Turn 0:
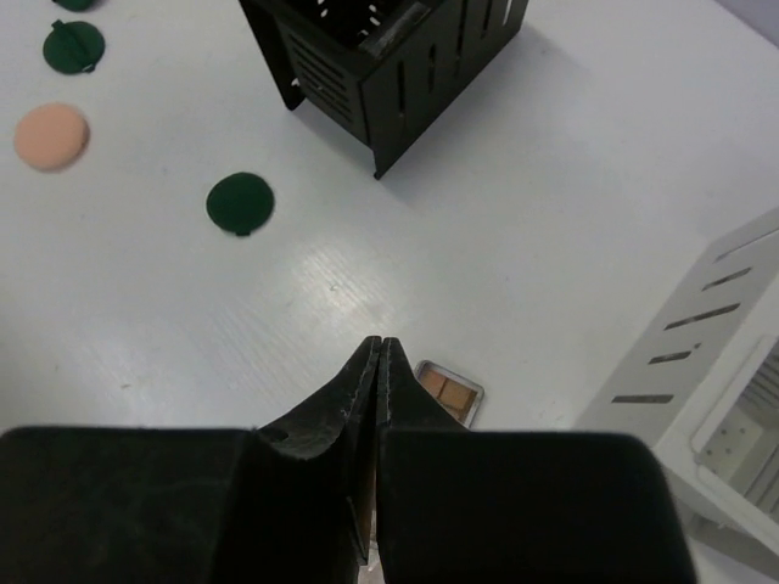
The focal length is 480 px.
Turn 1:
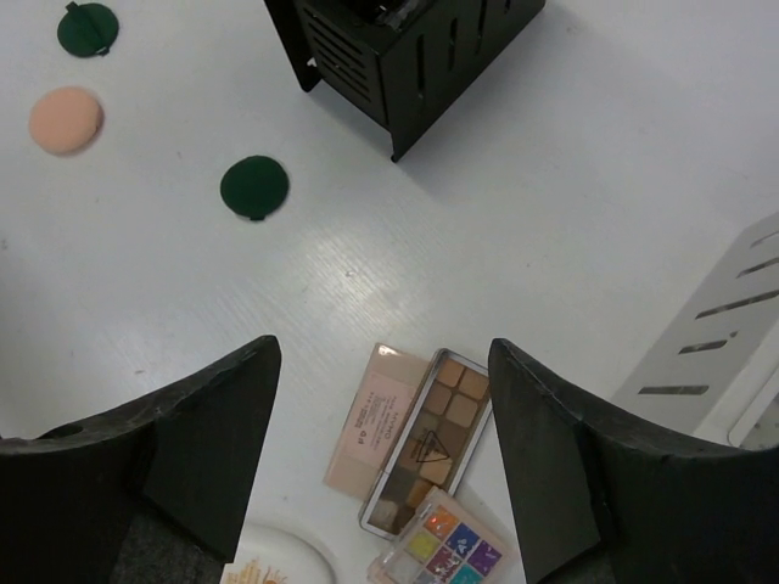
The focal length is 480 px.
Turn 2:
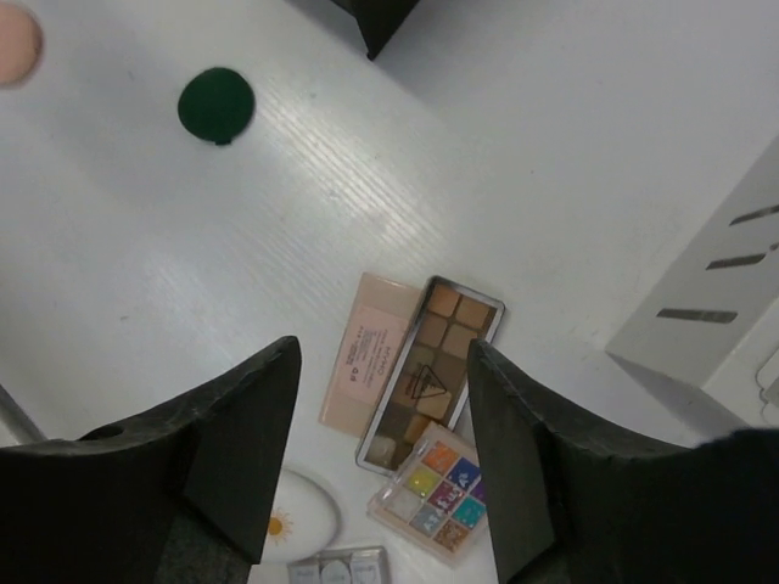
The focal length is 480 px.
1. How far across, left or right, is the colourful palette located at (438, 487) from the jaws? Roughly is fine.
right 3 cm
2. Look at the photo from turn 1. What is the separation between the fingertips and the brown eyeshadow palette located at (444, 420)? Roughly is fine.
approx. 19 cm
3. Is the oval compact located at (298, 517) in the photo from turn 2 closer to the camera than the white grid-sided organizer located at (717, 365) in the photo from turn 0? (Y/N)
N
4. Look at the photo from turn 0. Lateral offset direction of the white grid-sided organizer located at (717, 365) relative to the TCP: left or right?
right
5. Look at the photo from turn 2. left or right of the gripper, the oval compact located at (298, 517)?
left
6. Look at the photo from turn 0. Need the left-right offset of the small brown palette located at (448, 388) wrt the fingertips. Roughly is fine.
right 4 cm
